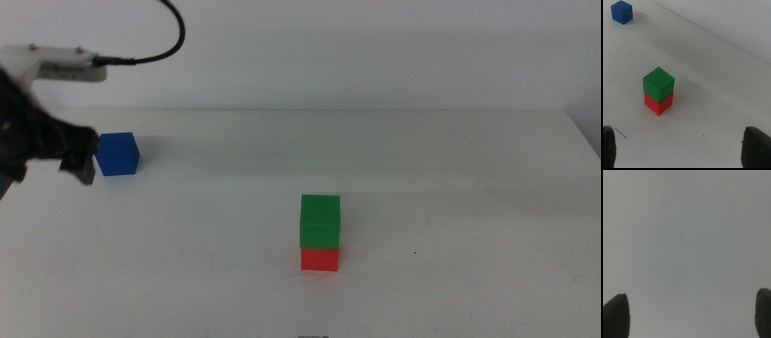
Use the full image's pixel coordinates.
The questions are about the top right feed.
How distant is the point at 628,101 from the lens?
52.5 centimetres

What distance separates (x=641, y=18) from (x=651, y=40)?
121 mm

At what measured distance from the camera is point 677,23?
0.731m

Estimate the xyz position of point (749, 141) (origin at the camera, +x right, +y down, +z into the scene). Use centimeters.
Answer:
(3.2, 2.9, 11.3)

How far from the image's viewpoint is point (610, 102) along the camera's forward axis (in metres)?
0.516

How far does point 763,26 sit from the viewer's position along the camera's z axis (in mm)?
647

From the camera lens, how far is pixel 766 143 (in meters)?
0.099

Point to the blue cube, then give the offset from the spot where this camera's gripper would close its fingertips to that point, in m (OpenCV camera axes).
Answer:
(621, 11), offset (-0.206, -0.262, 0.544)

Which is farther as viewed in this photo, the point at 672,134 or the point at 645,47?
the point at 645,47

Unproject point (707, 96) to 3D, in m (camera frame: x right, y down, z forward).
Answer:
(0.054, 0.034, 0.569)

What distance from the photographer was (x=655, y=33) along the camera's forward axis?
0.682m

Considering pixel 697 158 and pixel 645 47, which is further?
pixel 645 47

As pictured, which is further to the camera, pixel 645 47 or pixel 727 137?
pixel 645 47

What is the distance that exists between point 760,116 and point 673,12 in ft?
1.614

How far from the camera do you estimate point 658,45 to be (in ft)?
2.131

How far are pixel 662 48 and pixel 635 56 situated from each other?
8.9 centimetres

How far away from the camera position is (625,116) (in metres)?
0.499

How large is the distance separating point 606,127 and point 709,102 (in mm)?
463
